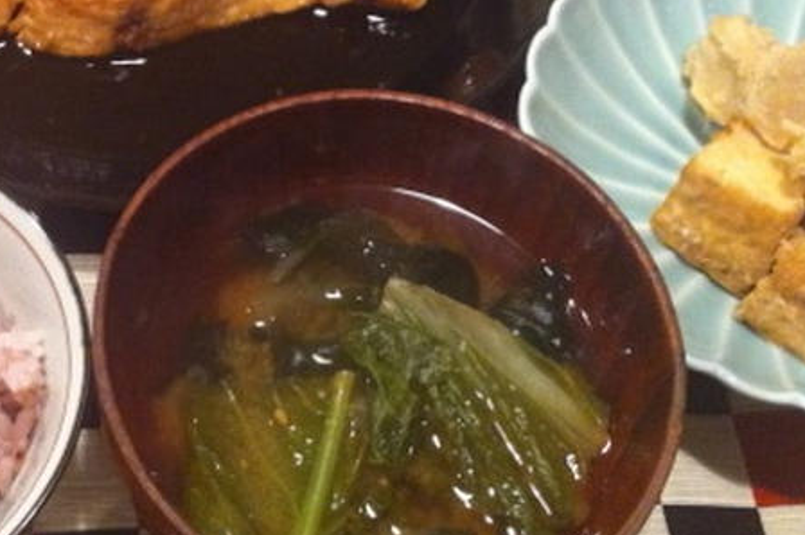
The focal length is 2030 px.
**How wide is the fried tofu piece located at [732, 207] where the fingers would close on it?
A: 0.031 metres
B: 0.009 metres
C: 0.016 metres**
A

